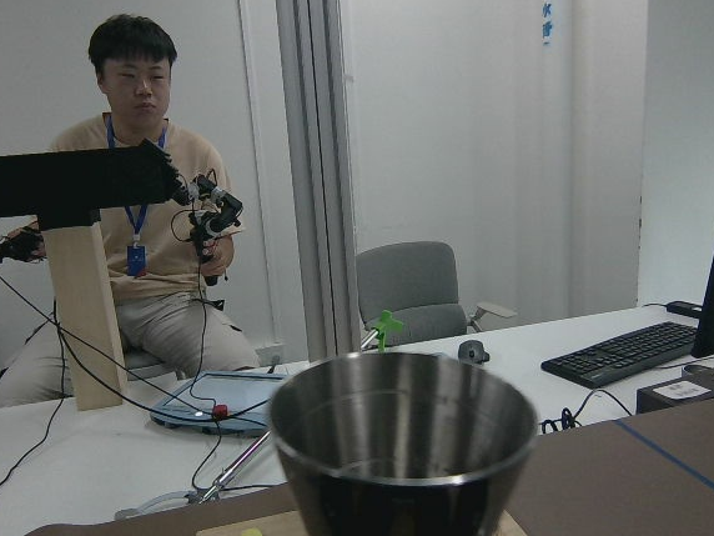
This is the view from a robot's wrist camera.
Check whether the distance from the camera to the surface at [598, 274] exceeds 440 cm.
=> no
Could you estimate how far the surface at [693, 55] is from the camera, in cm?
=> 221.6 cm
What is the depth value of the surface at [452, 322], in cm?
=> 221.9 cm
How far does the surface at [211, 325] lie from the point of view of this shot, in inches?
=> 60.6 in
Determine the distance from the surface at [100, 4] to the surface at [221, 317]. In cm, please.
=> 150.4 cm
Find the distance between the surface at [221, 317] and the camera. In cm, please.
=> 160.1 cm
